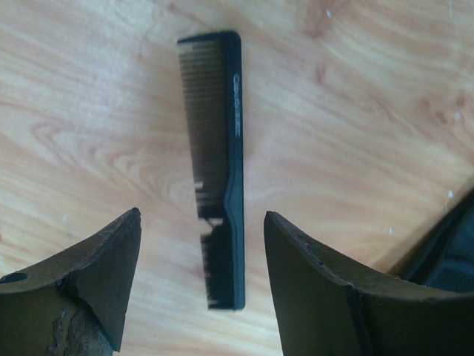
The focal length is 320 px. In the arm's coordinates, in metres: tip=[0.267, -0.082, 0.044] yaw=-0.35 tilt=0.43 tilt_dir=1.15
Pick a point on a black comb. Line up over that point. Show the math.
Black comb: at (209, 51)
Going straight down, the gripper lands at: (200, 182)
Error right in the image ≈ 0.004 m
Error up in the image ≈ 0.070 m
Image right, in the arm's axes = (cos(yaw), sin(yaw)) = (cos(-0.35), sin(-0.35)) = (0.939, -0.343)
Image up, in the arm's axes = (-sin(yaw), cos(yaw)) = (0.343, 0.939)
Move = error right × image right + error up × image up = 0.004 × (0.939, -0.343) + 0.070 × (0.343, 0.939) = (0.028, 0.064) m
Target = tip + move = (0.267, -0.082) + (0.028, 0.064) = (0.295, -0.018) m
Distance to move = √(0.028² + 0.064²) = 0.070 m
Lined up before moving (within 0.02 m)? 0.070 ≥ 0.02, so no
